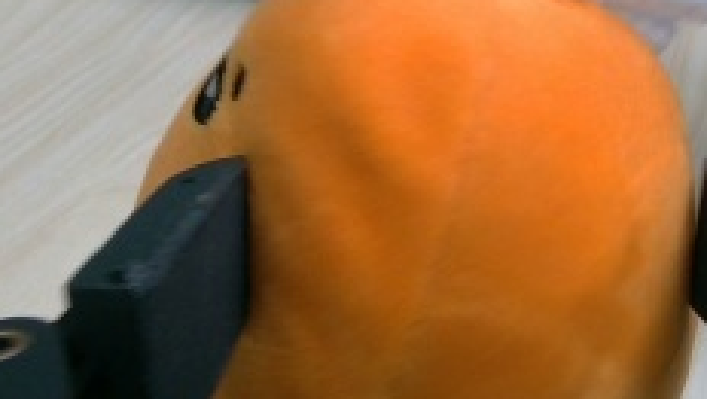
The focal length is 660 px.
**Let me know how far beyond the surface at column 19, row 391 the surface at column 458, row 65 sits along the viewing direction. Reply in plain English.**
About 3.5 centimetres.

**depth of the surface at column 559, row 376
Reply in plain English.**
That's 8.1 centimetres.

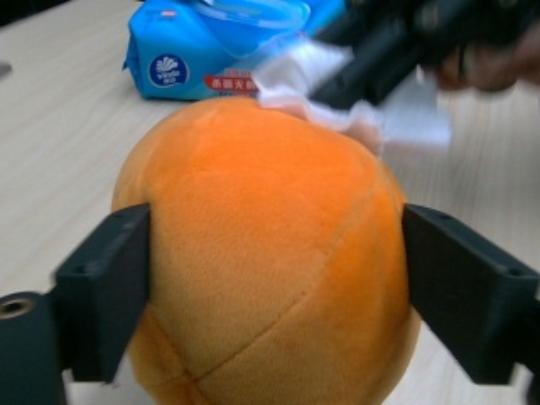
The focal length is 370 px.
**Let me know how far beyond the surface at column 124, row 323 the surface at column 328, row 159 sits along the viewing direction. Reply in plain English.**
About 2.0 centimetres.

**depth of the surface at column 63, row 284
Reply in plain English.**
That's 5.8 centimetres.

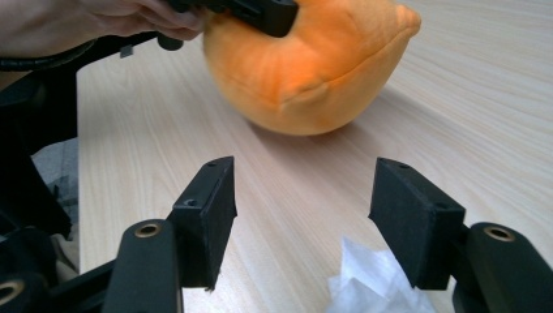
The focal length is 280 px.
**depth of the surface at column 421, row 294
Reply in plain English.**
That's 14.1 centimetres.

